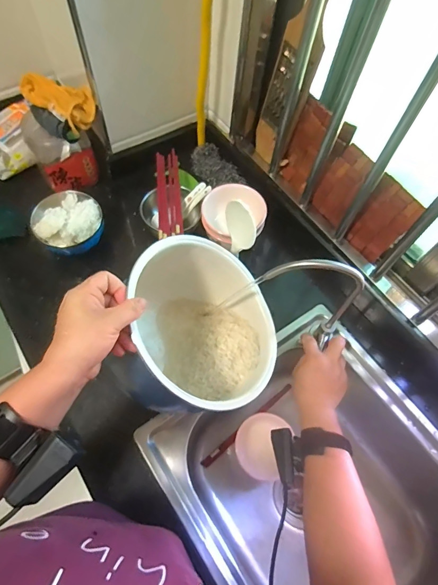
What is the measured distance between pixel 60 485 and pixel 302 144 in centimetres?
69.1

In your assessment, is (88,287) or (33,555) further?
(88,287)

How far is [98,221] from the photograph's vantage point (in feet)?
2.082

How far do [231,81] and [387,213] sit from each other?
383 mm

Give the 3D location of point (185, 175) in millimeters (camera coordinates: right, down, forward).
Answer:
(-72, -252, 769)

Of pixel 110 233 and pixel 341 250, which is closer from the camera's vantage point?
pixel 341 250

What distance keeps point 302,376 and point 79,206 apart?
18.77 inches

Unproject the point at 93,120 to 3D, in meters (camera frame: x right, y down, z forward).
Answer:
(-0.227, -0.309, 0.640)

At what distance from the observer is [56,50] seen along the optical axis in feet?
2.630

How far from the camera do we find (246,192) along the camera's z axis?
65.3cm

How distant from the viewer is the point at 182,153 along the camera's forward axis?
0.795 meters

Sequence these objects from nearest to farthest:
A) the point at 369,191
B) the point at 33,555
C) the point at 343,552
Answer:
1. the point at 33,555
2. the point at 343,552
3. the point at 369,191

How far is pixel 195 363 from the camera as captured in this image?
0.549 metres

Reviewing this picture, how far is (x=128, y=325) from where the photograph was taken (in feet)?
1.242

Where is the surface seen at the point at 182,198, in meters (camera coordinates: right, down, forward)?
(-0.072, -0.183, 0.691)

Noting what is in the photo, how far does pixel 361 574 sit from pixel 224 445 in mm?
388

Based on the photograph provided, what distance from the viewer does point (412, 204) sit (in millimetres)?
561

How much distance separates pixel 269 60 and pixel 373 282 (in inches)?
17.49

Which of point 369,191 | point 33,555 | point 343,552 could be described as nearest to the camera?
point 33,555

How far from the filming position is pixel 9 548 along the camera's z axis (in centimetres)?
22.7

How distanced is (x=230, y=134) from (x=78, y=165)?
0.323 m

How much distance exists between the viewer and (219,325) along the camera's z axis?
1.857 feet

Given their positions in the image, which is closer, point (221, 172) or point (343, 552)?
point (343, 552)
